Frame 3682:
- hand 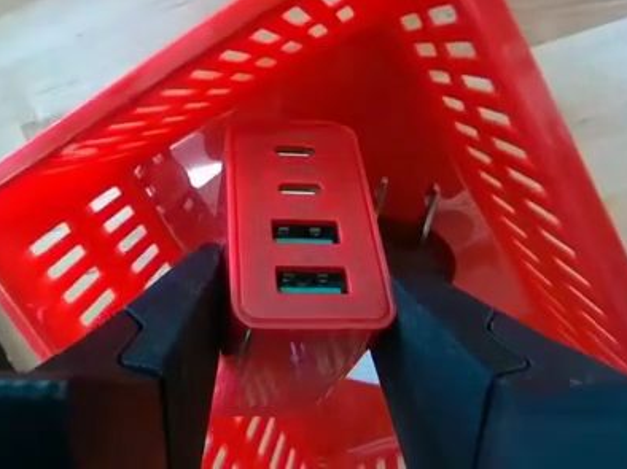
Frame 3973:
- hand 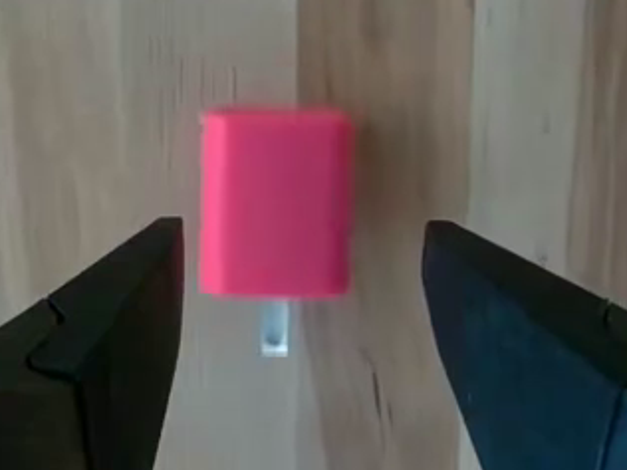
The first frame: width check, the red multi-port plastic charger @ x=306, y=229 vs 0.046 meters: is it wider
no
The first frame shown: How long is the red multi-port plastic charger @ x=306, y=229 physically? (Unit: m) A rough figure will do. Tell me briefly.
Approximately 0.06 meters.
